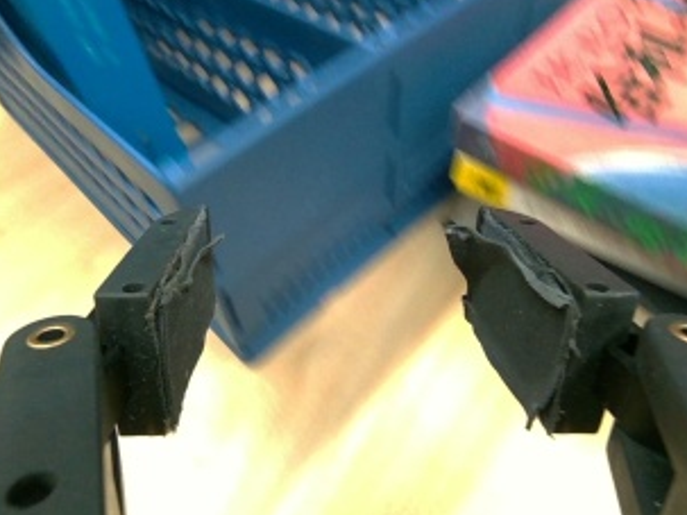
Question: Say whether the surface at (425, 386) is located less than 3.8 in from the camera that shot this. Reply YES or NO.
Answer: NO

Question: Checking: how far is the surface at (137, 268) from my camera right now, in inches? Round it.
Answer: Depth: 3 in.

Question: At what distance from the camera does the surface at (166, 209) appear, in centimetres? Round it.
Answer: Approximately 13 cm.

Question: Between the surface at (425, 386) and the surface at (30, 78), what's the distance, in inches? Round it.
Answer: Roughly 7 in.

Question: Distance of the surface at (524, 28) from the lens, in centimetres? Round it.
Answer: The camera is 21 cm from the surface at (524, 28).

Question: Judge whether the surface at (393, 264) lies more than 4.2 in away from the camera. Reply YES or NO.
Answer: YES

